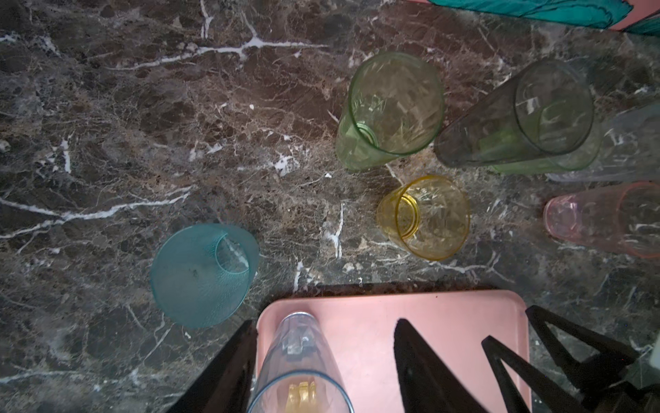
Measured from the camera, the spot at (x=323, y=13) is 33.5 cm away.
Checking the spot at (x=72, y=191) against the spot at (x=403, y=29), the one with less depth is the spot at (x=72, y=191).
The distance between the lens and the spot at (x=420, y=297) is 32.7 cm.
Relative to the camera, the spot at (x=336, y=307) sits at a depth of 31.3 cm.
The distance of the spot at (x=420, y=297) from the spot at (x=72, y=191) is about 47.2 cm.
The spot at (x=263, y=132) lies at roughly 31.7 cm from the camera.
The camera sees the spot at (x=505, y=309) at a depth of 34.0 cm.
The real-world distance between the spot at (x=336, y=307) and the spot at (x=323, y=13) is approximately 38.8 cm.
